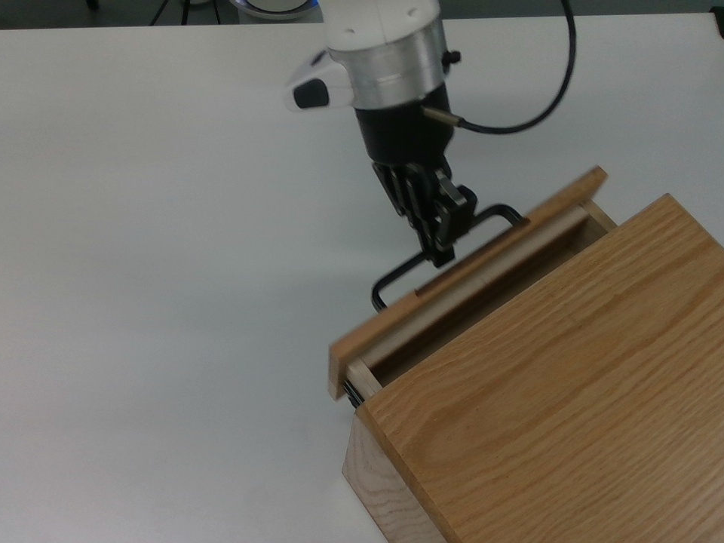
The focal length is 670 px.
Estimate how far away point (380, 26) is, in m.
0.467
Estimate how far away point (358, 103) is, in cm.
51.3
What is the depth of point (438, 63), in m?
0.497
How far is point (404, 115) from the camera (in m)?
0.512
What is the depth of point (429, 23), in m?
0.479
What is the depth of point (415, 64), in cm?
48.5
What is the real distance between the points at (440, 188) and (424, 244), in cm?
9.4
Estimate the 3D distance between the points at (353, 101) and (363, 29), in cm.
6.1
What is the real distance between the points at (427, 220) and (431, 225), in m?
0.008
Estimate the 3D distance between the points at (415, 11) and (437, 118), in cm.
8.6
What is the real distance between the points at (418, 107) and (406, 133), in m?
0.027
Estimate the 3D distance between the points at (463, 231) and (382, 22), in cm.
19.5
